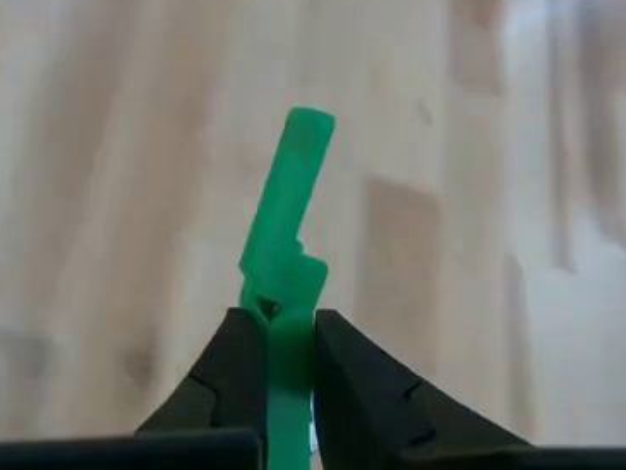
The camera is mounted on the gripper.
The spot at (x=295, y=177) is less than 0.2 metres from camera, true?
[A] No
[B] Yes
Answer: B
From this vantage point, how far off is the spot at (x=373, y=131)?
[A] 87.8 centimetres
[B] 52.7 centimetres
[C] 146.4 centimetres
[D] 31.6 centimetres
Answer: D
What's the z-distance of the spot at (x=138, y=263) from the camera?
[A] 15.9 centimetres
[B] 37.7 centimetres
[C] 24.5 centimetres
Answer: C
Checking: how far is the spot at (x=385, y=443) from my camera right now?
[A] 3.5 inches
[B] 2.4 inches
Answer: B
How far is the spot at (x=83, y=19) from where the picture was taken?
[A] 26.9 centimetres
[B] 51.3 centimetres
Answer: A
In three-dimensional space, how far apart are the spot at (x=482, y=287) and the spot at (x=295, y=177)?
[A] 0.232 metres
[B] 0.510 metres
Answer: A
